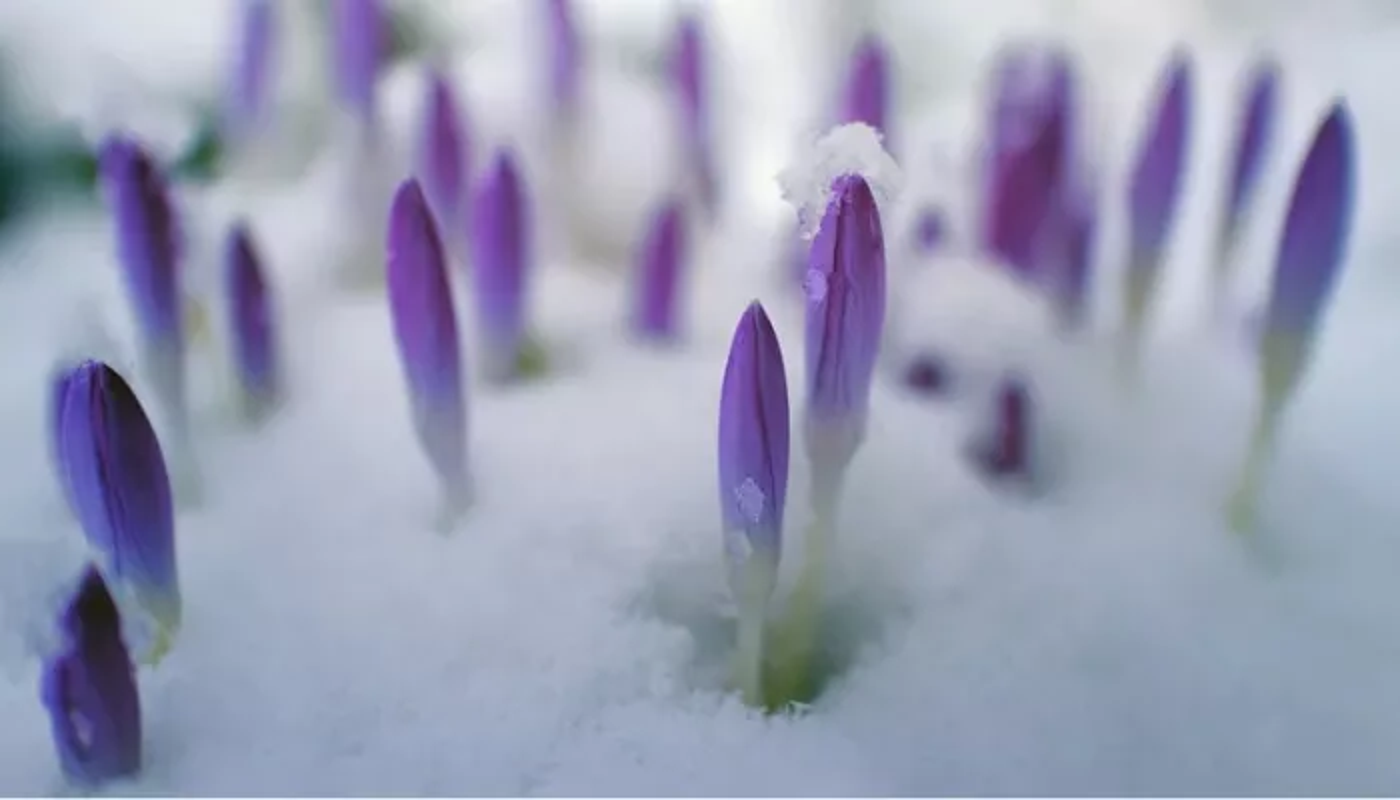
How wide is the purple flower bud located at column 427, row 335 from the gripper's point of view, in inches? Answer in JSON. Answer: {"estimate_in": 0.3}
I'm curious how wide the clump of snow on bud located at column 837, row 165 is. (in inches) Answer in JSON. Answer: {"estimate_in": 0.5}
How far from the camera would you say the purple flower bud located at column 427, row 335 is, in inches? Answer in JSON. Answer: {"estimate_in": 11.3}
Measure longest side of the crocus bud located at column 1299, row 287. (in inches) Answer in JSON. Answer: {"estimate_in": 2.2}
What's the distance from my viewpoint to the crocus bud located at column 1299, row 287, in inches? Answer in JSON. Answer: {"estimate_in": 11.7}
